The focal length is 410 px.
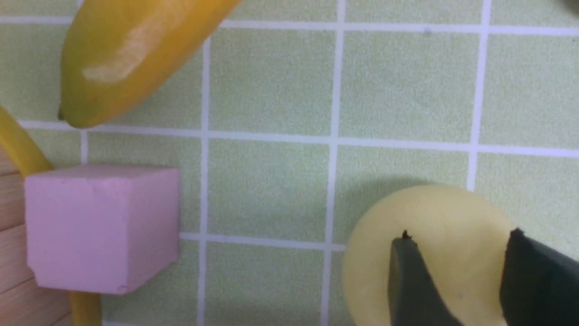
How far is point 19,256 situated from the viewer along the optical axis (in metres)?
0.13

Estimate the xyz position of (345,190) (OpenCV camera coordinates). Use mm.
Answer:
(17, 7, 146)

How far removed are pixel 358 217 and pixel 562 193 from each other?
2.63 inches

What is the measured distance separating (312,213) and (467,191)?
5.2cm

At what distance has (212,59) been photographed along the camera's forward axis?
147mm

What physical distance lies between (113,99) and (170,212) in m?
0.04

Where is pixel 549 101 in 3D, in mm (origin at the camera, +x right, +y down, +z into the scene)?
(82, -22, 134)

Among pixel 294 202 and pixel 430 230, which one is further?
pixel 294 202

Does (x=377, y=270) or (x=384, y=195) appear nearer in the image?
(x=377, y=270)

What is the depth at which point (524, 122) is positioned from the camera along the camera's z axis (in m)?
0.14

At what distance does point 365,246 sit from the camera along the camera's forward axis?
12.5 centimetres

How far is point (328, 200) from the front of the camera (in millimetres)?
147

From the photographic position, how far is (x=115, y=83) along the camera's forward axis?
12.2 cm

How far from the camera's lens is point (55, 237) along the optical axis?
0.12 meters

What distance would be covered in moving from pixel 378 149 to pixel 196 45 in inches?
2.75

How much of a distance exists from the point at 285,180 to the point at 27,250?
8.4 centimetres

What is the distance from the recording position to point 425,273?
9.3cm

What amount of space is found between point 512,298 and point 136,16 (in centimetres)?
12.6

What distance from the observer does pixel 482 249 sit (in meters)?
0.12

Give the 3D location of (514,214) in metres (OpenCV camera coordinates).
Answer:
(0.073, 0.015, 0.139)

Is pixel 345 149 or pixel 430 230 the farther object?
pixel 345 149
